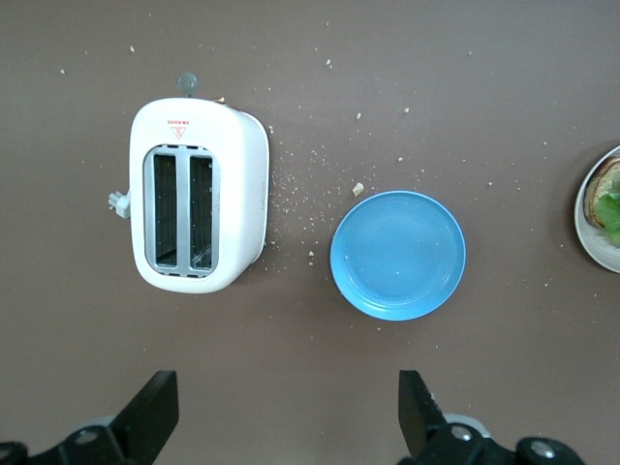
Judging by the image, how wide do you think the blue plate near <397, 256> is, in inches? Approx. 7.7in.
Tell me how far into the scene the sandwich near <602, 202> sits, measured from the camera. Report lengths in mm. Approx. 510mm.
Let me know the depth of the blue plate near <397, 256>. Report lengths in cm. Approx. 57.0cm.
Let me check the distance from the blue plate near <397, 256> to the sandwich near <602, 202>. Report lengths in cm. Approx. 28.5cm.
